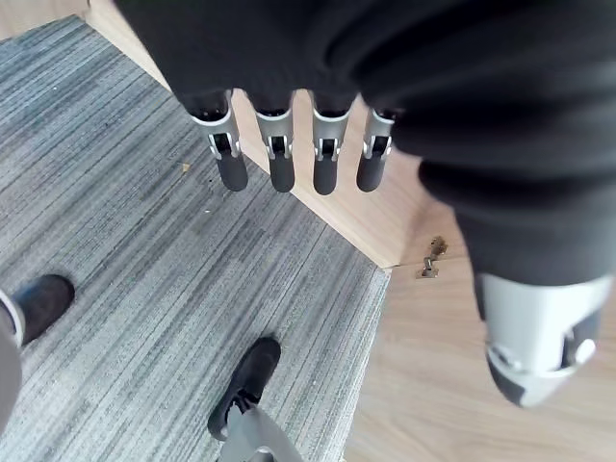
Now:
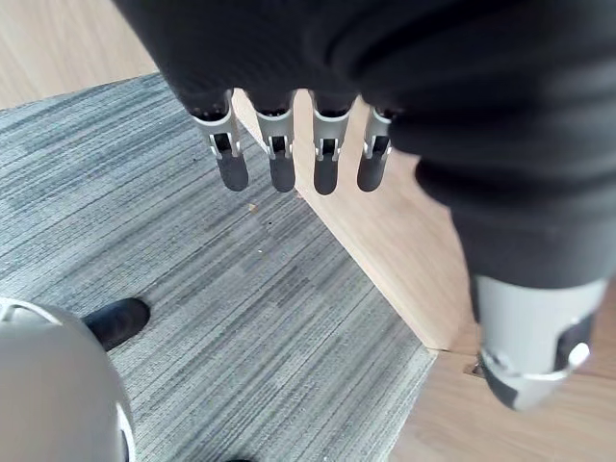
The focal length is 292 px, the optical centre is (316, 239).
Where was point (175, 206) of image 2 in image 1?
[100, 180]
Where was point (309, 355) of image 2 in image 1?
[280, 299]
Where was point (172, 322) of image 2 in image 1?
[133, 300]
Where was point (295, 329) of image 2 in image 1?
[261, 279]
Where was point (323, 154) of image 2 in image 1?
on the gripper
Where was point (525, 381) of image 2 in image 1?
on the gripper
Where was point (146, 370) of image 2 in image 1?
[120, 351]
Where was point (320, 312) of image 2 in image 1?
[281, 258]
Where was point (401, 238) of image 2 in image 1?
[343, 173]
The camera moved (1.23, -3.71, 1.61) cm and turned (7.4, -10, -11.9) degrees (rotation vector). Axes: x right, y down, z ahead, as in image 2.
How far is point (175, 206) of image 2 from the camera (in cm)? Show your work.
Match in image 1: (100, 180)
Lens distortion: small
Corrected for the turn = (100, 180) rotated by (-7.4, 10, 11.9) degrees = (185, 189)
Parallax in y = 189 − 206 = -17 px
Pixels from centre = 189 − 239 = -50 px
Depth = (focal length × move down − pixels from centre × move ahead) ÷ parallax = (292 × (-3.71) − (-50) × 1.61) ÷ (-17) = (-1083.32 − (-80.5)) ÷ (-17) = -1002.82 ÷ (-17) = 59.0 cm
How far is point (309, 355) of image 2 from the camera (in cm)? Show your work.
Match in image 1: (280, 299)
Lens distortion: small
Corrected for the turn = (280, 299) rotated by (-7.4, 10, 11.9) degrees = (315, 335)
Parallax in y = 335 − 355 = -20 px
Pixels from centre = 335 − 239 = 96 px
Depth = (focal length × move down − pixels from centre × move ahead) ÷ parallax = (292 × (-3.71) − 96 × 1.61) ÷ (-20) = (-1083.32 − 154.56) ÷ (-20) = -1237.88 ÷ (-20) = 61.9 cm
